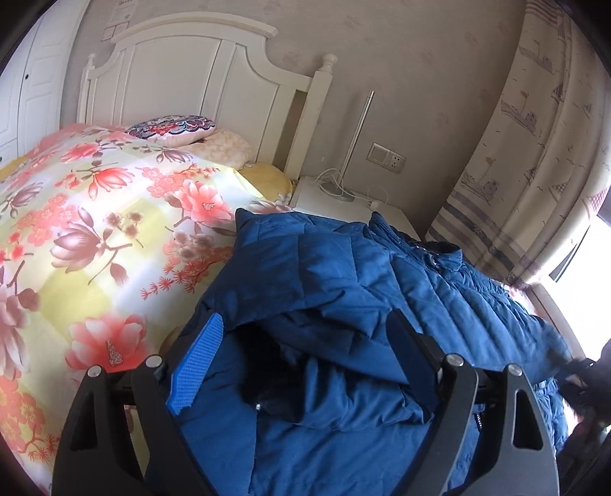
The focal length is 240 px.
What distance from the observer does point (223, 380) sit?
4.76 inches

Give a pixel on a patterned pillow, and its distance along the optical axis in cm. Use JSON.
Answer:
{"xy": [172, 128], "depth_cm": 61.4}

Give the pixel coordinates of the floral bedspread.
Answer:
(99,214)

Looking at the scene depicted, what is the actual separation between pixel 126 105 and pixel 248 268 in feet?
4.514

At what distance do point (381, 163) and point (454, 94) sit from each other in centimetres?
52.7

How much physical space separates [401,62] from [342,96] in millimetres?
330

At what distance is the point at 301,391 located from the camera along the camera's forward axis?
4.62 inches

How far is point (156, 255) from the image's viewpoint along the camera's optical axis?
195 millimetres

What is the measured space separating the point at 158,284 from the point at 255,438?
0.498 ft

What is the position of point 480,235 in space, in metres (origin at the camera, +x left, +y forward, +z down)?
(-0.671, 0.719, -0.059)

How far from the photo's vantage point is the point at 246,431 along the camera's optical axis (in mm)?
100

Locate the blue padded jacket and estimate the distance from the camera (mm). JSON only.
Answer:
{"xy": [344, 290], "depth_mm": 146}

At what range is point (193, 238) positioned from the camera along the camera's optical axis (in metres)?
0.240

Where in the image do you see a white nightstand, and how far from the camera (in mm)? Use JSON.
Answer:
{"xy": [329, 208], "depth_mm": 815}

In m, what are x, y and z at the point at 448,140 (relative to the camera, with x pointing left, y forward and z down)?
(-0.677, 0.876, -0.519)

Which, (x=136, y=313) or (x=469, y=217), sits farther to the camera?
(x=469, y=217)

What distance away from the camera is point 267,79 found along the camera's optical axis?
780mm

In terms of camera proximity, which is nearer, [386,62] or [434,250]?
[434,250]

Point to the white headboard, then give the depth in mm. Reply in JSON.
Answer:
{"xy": [191, 73], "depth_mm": 750}

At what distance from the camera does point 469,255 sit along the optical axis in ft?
2.473

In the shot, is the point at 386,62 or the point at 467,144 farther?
the point at 467,144

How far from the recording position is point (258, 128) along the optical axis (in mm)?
901
